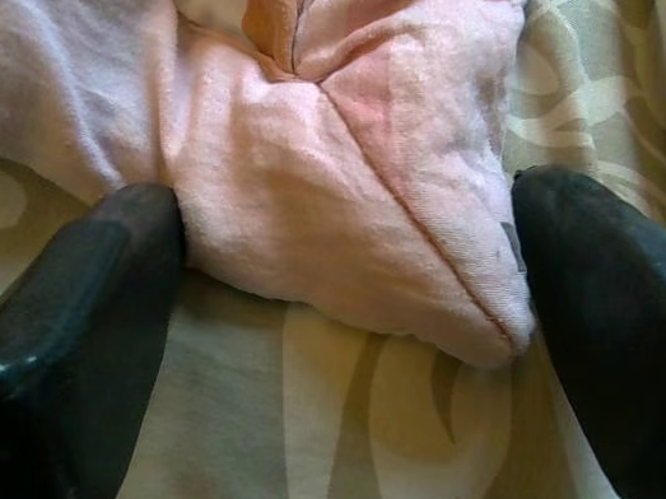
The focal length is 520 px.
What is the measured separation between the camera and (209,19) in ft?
0.310

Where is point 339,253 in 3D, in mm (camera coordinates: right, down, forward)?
(1, 1, 81)

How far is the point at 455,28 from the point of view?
3.39 inches

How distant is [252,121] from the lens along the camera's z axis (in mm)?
85

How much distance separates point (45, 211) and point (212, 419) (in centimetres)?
5.0

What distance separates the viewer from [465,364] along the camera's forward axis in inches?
3.58

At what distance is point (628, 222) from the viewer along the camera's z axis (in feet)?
0.233

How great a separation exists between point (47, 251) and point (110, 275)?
12 mm

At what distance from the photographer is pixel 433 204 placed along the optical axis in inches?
3.00

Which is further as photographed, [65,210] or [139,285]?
[65,210]

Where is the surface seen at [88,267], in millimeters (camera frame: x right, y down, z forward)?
(-31, 2, 65)

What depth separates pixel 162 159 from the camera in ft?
0.290

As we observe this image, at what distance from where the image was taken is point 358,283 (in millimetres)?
82

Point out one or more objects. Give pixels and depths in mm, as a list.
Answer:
- pink blanket (355,203): 77 mm
- grey flowered sheet (317,457): 87 mm

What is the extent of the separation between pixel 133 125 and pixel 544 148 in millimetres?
85

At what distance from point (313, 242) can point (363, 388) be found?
1.11 inches
